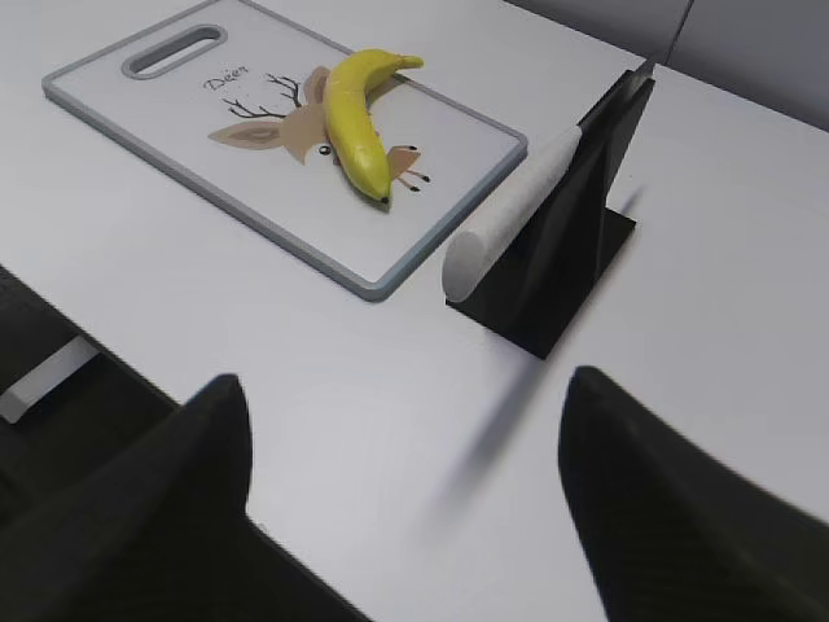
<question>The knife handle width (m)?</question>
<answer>It measures about 0.022 m.</answer>
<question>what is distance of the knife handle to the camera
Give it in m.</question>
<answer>Maybe 0.288 m.</answer>
